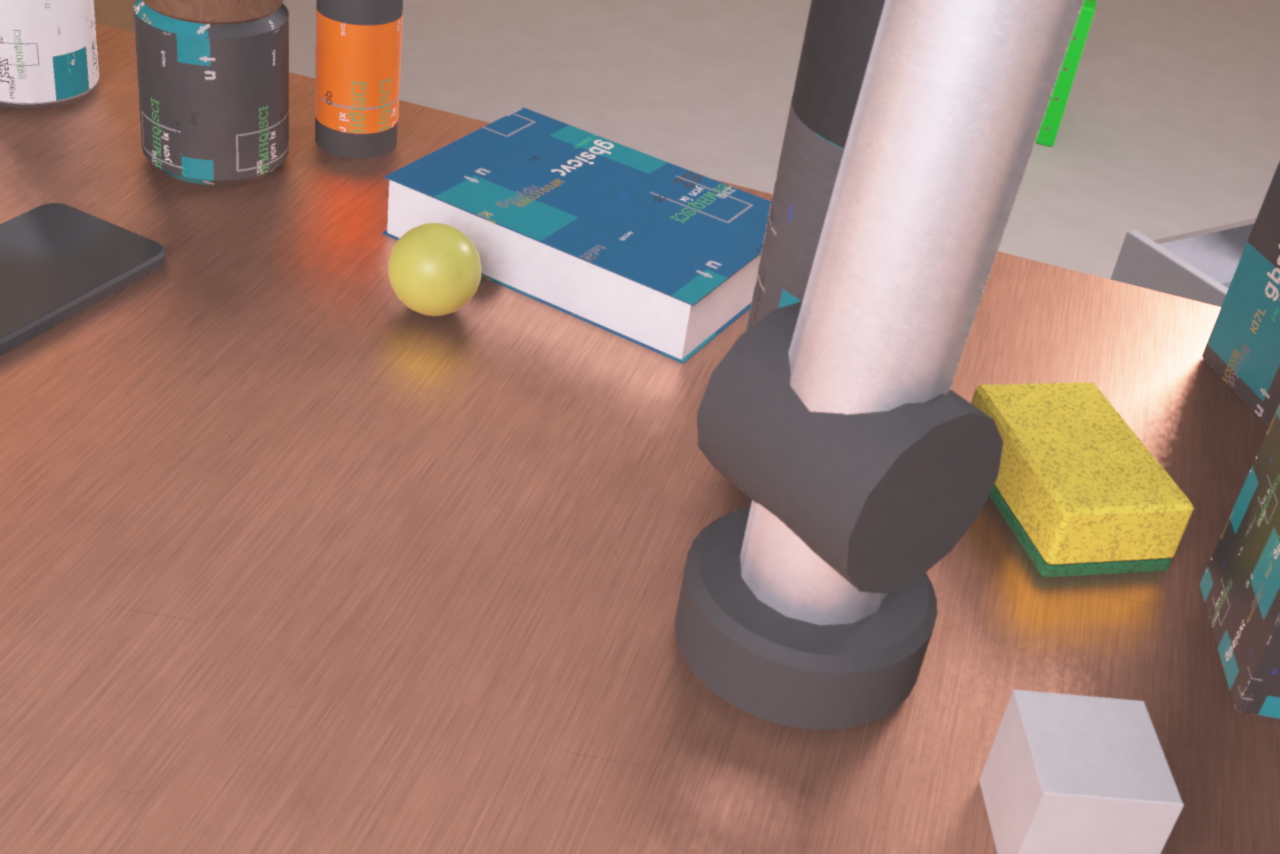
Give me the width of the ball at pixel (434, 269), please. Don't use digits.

forty-two millimetres

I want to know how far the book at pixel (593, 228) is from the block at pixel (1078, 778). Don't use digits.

three hundred seventy-six millimetres

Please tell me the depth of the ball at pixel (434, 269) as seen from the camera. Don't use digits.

six hundred ninety-seven millimetres

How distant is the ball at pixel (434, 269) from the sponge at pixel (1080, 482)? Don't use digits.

two hundred ninety-five millimetres

